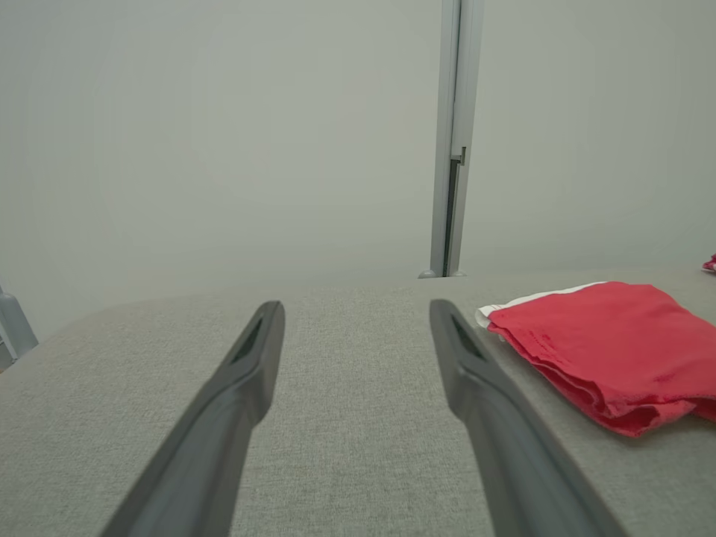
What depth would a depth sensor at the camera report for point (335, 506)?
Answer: 20.3 centimeters
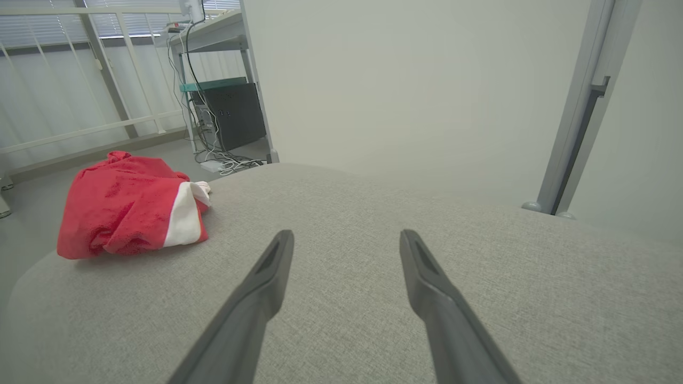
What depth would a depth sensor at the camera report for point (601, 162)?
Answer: 47.1 centimeters
